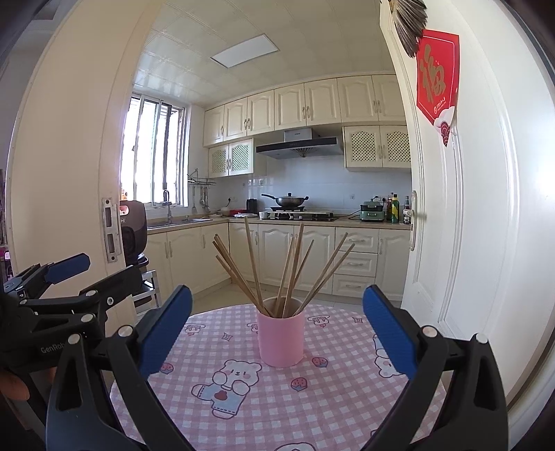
[request] nearer the camera? the pink cup at column 281, row 338 or the surface at column 153, row 243
[reply] That's the pink cup at column 281, row 338.
[request] Tell which is farther away: the surface at column 178, row 264 or the surface at column 211, row 170.
[reply] Probably the surface at column 211, row 170.
[request] Is the surface at column 239, row 407 or the surface at column 358, row 171 the nearer one?
[reply] The surface at column 239, row 407, I think.
[request] Find which of the surface at column 123, row 111 and the surface at column 380, row 129 lies farther from the camera.
[reply] It's the surface at column 380, row 129.
